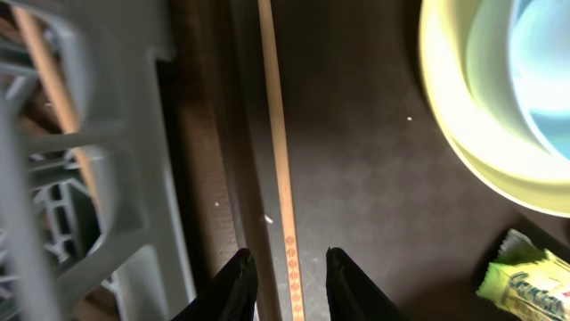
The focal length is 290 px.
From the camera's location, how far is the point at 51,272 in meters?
0.066

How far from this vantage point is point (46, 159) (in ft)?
0.452

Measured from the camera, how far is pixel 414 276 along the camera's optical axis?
17.0 centimetres

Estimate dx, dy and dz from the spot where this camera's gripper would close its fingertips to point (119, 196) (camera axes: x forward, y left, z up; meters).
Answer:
(0.006, 0.058, 0.021)

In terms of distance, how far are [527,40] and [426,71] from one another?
0.055m

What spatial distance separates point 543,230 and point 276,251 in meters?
0.156

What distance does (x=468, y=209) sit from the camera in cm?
16.5

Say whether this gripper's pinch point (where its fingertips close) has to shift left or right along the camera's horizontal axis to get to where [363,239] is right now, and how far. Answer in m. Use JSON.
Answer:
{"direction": "right", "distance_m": 0.045}

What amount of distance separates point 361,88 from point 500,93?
0.203ft

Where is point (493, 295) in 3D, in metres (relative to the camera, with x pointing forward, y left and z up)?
(0.166, -0.119, -0.078)

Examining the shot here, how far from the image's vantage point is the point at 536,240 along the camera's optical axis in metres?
0.168

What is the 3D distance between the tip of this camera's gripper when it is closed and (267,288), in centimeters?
8.6

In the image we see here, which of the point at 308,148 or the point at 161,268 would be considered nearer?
the point at 161,268

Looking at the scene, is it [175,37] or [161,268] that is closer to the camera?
[161,268]

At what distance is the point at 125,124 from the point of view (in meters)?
0.101

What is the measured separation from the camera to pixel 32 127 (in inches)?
6.04

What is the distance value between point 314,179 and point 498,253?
0.385 feet

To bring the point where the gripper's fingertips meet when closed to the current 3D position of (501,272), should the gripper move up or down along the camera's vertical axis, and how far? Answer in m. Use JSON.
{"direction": "down", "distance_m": 0.030}

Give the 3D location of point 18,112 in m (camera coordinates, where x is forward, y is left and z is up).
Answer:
(0.148, 0.140, 0.025)

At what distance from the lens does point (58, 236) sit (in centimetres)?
14.8

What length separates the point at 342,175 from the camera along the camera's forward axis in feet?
0.526

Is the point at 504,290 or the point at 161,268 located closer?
the point at 161,268

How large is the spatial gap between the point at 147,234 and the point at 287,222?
7.8 centimetres

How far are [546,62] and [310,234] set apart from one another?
153 mm

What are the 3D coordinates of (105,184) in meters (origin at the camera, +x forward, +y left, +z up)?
(0.098, 0.062, -0.008)
